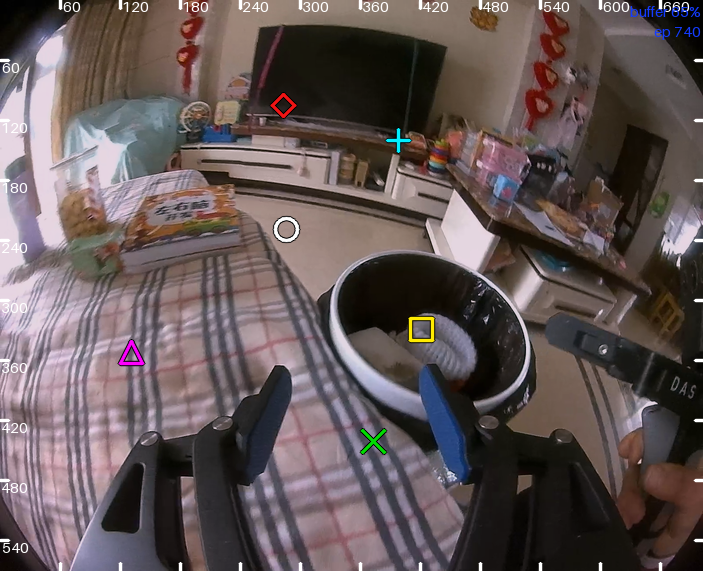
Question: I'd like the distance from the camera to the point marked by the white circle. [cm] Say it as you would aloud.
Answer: One hundred thirty-five centimetres

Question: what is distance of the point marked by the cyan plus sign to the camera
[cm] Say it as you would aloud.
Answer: One hundred forty-seven centimetres

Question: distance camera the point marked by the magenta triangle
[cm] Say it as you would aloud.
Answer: Eighteen centimetres

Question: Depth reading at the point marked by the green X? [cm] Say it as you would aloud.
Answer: Seventeen centimetres

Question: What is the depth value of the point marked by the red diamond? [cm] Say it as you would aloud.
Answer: One hundred thirty-eight centimetres

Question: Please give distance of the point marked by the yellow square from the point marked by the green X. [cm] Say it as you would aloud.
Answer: Fourteen centimetres

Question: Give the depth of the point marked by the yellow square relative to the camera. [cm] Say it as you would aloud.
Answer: Twenty-eight centimetres

